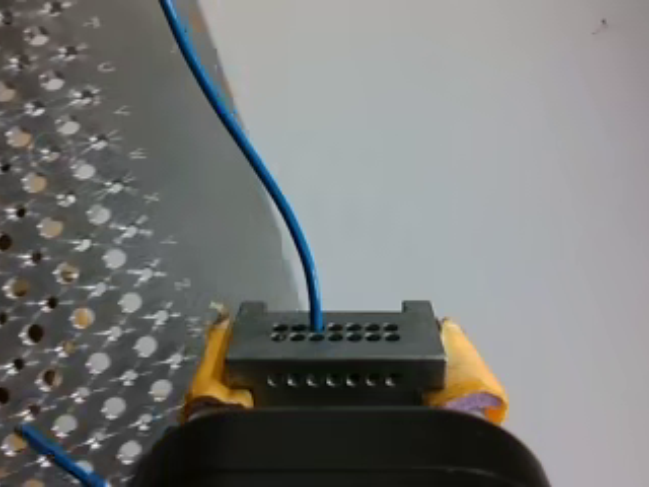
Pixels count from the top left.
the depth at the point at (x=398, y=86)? Approx. 31.5 centimetres
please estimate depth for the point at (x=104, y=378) Approx. 25.6 centimetres
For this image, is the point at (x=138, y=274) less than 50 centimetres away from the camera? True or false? True
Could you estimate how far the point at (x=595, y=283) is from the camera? Approx. 34.5 centimetres
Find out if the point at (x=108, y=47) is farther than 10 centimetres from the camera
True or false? True
